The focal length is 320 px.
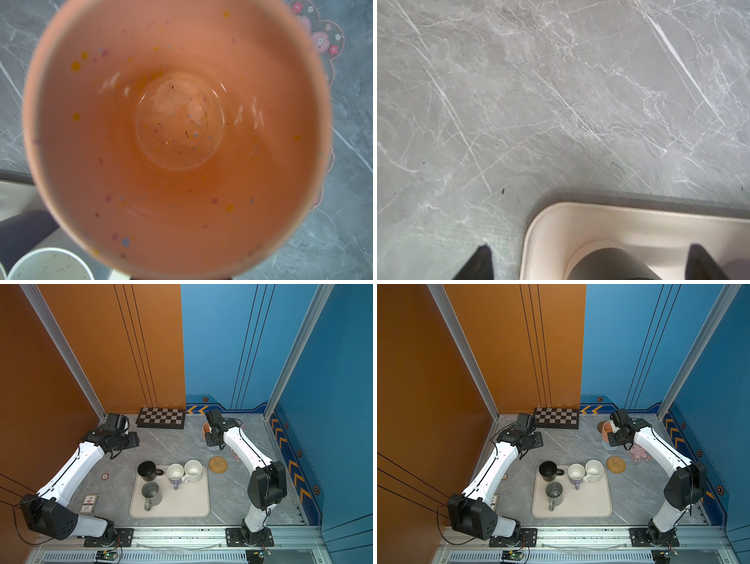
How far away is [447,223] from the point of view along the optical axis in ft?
1.008

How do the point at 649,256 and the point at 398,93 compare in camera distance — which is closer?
the point at 398,93

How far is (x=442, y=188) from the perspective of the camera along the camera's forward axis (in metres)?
0.306

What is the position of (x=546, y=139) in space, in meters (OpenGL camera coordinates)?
(-0.015, 0.002, -0.311)

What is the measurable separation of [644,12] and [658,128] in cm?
11.3

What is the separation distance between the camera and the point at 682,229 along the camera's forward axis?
32.1 centimetres

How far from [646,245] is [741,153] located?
13.1cm

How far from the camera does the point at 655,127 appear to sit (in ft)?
1.048

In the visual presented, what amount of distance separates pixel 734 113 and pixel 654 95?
0.291 feet

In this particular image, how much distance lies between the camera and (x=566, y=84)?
0.311m

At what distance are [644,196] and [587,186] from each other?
0.056 m

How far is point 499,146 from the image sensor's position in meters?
0.308

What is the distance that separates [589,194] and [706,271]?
0.763ft

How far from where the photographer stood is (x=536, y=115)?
12.19 inches

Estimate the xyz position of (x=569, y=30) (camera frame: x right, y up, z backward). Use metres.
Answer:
(0.006, 0.103, -0.309)

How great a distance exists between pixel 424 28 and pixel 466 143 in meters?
0.107

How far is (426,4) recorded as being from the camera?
29.8 cm

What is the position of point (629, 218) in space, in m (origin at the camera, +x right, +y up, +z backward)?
(0.063, -0.066, -0.315)

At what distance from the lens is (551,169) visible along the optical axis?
0.312m
